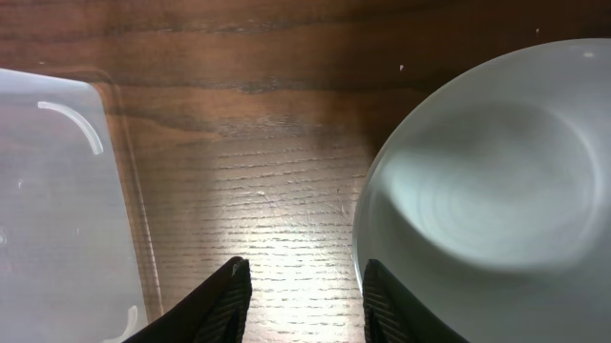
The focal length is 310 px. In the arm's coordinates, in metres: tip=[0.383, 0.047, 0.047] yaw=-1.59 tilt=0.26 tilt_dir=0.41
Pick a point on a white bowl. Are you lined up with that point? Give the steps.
White bowl: at (482, 217)
Going straight down, the gripper lands at: (316, 217)
Error right in the picture ≈ 0.076 m
Error up in the picture ≈ 0.004 m
Picture right, in the arm's axes = (cos(yaw), sin(yaw)) = (cos(-1.59), sin(-1.59)) = (-0.019, -1.000)
Picture up, in the arm's axes = (-sin(yaw), cos(yaw)) = (1.000, -0.019)
Move = error right × picture right + error up × picture up = 0.076 × (-0.019, -1.000) + 0.004 × (1.000, -0.019) = (0.003, -0.076) m
New position = tip + move = (0.383, 0.047) + (0.003, -0.076) = (0.386, -0.029) m
Length of the move = √(0.003² + (-0.076)²) = 0.076 m
Lined up (within 0.02 m)? 0.076 ≥ 0.02, so no
